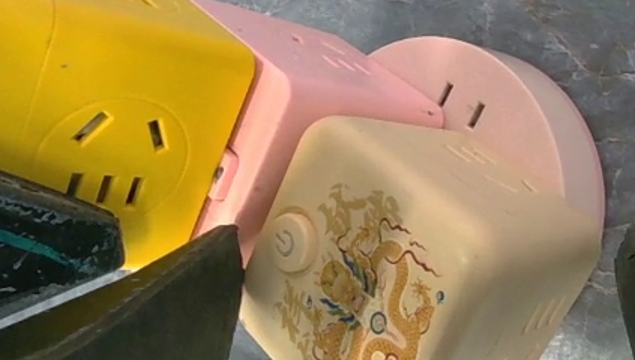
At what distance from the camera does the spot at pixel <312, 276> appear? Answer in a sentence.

It's 140 mm away.

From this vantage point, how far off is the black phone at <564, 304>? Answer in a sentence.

I don't see the black phone anywhere in the frame.

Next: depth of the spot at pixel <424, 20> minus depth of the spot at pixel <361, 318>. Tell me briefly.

By about 98 mm.

